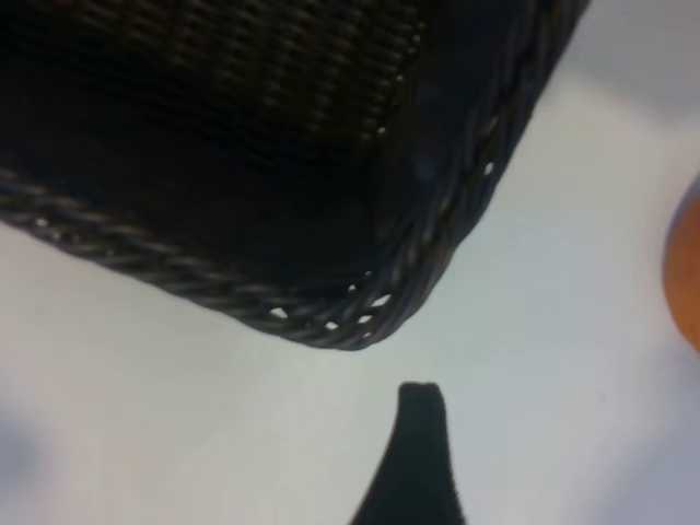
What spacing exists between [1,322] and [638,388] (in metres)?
0.34

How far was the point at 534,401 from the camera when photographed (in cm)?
28.7

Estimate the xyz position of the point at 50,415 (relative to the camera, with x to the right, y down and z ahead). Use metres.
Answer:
(-0.169, 0.092, 0.317)

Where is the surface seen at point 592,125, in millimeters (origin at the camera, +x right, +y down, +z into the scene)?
(116, -61, 274)

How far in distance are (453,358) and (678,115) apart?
0.16 m

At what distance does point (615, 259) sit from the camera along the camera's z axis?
10.92 inches

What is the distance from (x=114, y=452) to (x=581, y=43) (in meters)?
0.32

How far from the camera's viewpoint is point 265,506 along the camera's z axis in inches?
12.11

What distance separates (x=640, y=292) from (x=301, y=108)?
187 millimetres

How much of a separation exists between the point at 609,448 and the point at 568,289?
83mm

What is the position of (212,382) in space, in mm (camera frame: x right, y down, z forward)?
(-76, 72, 305)

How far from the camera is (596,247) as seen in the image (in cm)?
27.8

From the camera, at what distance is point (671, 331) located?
0.908 feet

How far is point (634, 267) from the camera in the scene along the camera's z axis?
0.28m

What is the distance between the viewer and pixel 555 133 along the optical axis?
27.7 cm

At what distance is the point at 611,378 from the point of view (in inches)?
11.08

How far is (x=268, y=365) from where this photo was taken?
0.989 ft

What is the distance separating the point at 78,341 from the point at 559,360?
25.7 centimetres
